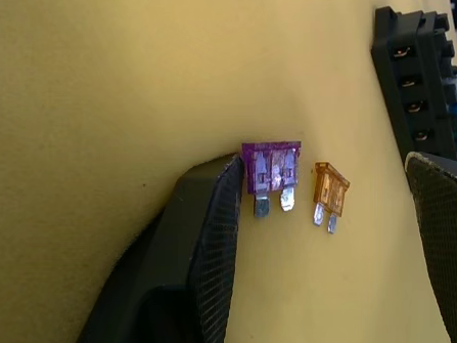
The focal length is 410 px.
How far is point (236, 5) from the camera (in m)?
0.102
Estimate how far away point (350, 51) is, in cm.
17.2
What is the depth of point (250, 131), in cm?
10.4
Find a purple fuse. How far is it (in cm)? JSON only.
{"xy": [270, 169], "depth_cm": 10.1}
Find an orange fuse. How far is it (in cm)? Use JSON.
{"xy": [330, 189], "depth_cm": 13.4}
